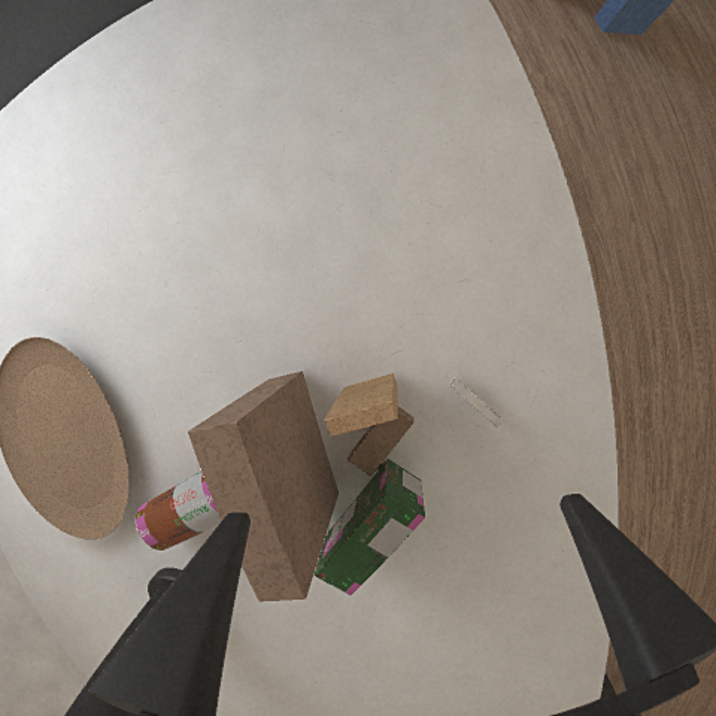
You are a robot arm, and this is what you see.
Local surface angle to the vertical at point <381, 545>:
90 degrees
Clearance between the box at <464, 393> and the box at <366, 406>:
4 centimetres
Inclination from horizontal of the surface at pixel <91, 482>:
0 degrees
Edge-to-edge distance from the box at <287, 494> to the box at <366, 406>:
3 centimetres
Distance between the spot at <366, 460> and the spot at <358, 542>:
7 centimetres
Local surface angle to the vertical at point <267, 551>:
90 degrees
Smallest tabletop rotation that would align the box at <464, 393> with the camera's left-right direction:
40 degrees
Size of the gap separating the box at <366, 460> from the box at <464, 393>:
4 centimetres
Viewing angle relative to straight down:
10 degrees
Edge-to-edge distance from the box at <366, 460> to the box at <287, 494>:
2 centimetres
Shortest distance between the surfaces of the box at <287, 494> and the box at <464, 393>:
12 centimetres
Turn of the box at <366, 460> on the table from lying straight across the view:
54 degrees
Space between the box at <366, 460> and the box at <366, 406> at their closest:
1 centimetre
